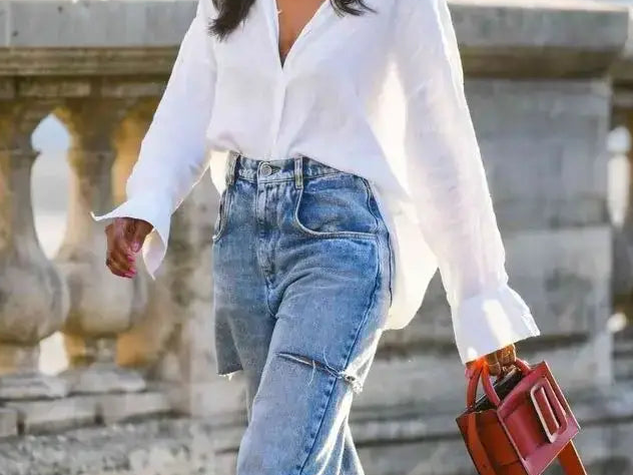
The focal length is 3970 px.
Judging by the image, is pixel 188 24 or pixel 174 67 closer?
pixel 174 67

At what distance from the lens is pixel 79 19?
9.47 metres

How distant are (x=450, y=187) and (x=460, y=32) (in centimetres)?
307

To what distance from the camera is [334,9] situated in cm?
752

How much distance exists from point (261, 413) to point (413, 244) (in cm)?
63

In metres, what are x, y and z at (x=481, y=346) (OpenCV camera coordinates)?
(0.31, 0.21, 7.52)

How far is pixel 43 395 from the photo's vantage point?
32.4 ft

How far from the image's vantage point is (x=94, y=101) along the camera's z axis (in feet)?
32.6

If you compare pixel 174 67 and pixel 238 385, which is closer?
pixel 174 67

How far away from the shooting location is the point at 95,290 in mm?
9992

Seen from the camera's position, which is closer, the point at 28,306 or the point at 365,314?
the point at 365,314

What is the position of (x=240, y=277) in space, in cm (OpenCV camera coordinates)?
(-14, 7, 753)

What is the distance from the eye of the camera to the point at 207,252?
1016 centimetres

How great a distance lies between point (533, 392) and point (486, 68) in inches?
131

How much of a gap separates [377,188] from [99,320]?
2616 mm

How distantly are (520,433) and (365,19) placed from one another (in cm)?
85

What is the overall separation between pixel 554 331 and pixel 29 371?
1974 millimetres

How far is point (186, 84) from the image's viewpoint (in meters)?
7.87

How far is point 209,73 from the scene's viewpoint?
7.86 metres

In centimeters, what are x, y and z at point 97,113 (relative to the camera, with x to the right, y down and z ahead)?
(-55, -31, 996)

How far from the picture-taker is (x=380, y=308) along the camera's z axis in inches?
293
